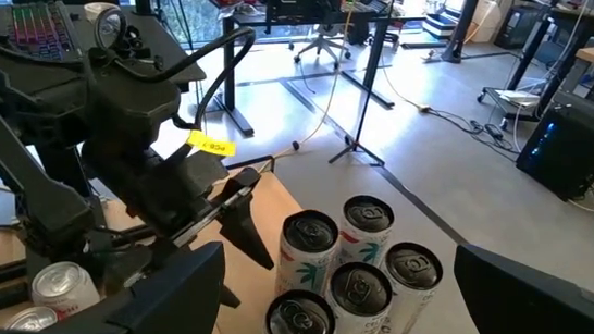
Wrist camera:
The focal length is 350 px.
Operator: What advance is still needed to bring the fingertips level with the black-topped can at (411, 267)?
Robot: 18.4 cm forward.
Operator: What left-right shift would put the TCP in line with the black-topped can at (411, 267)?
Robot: 7.7 cm to the right, more or less.
